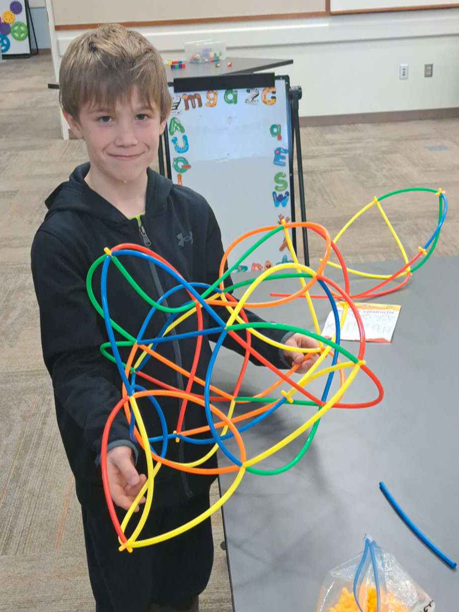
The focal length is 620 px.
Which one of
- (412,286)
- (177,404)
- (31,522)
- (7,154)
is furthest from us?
(7,154)

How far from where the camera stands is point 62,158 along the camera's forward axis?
423 centimetres

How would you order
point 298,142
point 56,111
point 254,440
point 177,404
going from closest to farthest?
point 254,440 < point 177,404 < point 298,142 < point 56,111

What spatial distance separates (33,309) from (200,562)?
168cm

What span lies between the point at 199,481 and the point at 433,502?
398 millimetres

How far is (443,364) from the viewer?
870 mm

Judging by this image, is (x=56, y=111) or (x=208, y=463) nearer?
(x=208, y=463)

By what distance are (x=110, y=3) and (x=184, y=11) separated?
1.70ft

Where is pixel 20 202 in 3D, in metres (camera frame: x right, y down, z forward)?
(-1.19, -0.59, 3.53)

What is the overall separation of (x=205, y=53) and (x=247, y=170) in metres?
0.89

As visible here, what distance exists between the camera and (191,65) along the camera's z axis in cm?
282

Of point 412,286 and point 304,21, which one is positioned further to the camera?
point 304,21

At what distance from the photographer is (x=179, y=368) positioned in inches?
28.5

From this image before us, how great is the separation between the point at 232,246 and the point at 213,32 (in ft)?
13.7

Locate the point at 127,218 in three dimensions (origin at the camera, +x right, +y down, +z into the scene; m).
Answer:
(-0.14, -0.12, 0.84)

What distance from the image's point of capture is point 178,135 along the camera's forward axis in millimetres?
2366

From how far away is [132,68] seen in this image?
780 millimetres

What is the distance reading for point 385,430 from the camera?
29.7 inches

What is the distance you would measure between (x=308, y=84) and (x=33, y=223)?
255 centimetres

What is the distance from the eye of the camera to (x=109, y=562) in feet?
2.99

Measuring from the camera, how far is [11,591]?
1368 millimetres

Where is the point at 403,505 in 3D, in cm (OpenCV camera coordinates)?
(18, 21, 65)

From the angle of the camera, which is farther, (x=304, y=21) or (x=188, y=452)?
(x=304, y=21)
